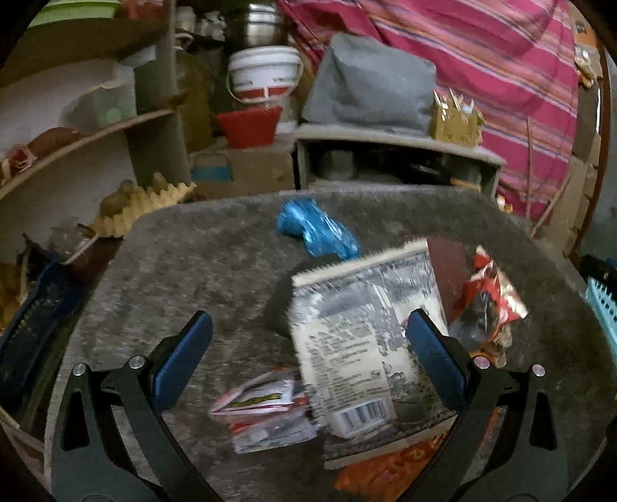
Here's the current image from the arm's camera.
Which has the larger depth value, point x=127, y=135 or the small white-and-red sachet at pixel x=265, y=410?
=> Point x=127, y=135.
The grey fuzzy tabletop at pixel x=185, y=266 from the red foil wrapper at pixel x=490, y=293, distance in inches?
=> 13 inches.
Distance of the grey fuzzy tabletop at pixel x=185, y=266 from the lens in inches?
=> 11 inches.
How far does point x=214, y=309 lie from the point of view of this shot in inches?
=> 9 inches.
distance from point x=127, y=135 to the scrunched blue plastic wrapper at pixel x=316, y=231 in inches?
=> 33 inches.
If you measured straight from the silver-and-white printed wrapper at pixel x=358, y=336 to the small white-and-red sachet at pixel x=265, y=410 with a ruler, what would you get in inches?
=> 3 inches.
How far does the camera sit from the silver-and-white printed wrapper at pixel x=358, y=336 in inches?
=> 5 inches.
